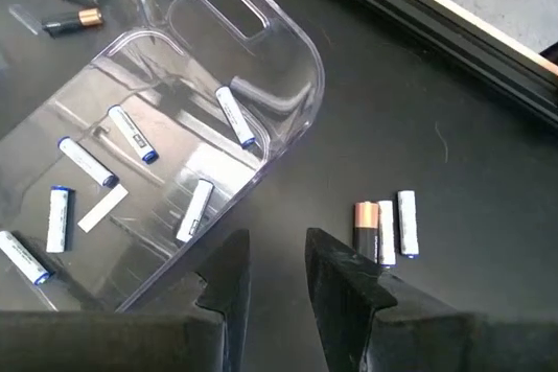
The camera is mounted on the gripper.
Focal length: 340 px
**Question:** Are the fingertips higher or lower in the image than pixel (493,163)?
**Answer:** Lower

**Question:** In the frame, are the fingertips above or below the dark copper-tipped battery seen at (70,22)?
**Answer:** Below

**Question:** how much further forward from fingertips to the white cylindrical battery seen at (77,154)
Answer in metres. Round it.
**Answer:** ~0.13 metres

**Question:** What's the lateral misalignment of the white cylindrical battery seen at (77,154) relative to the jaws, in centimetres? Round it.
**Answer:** 12 centimetres to the left

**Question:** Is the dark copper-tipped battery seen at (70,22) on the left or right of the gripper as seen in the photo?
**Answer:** Left

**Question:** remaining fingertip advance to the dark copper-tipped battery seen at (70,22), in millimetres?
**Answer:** ~179 millimetres

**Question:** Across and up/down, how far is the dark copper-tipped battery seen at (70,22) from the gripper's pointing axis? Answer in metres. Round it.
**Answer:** 0.14 metres to the left / 0.08 metres up

